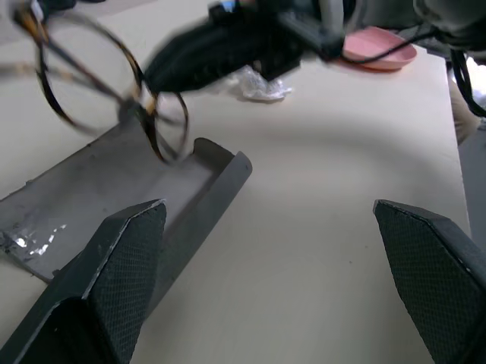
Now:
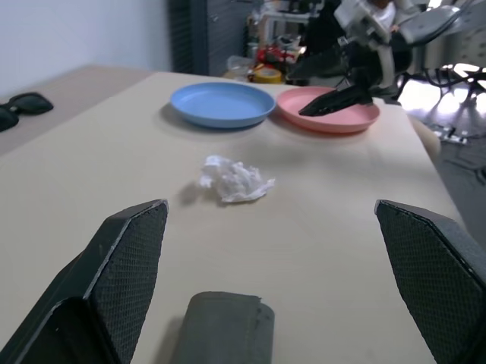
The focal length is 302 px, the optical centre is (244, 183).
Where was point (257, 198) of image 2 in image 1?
[275, 99]
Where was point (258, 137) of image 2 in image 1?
hidden
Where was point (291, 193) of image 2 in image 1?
[306, 103]
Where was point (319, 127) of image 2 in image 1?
[351, 57]
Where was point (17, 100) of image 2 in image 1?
out of view
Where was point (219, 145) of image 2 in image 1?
hidden
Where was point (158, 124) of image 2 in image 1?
hidden
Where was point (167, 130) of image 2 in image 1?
hidden
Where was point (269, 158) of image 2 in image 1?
[295, 74]
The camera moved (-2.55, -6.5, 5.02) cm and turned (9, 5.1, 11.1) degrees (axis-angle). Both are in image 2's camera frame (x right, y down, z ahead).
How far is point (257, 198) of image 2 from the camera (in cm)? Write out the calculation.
Match in image 1: (275, 99)
Lens distortion: small
Corrected for the turn = (275, 99) rotated by (-9, -5.1, -11.1) degrees = (236, 147)
Parallax in y = 147 - 198 = -51 px
Pixels from centre = 147 - 183 = -36 px
Depth = (focal length * move down - pixels from centre * move ahead) / parallax = (302 * (-6.5) - (-36) * 5.02) / (-51) = (-1963 - (-180.72)) / (-51) = -1782.28 / (-51) = 34.9 cm
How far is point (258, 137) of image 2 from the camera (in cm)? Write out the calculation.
Match in image 1: hidden, so can't triangulate
Estimated depth ≈ 48.4 cm
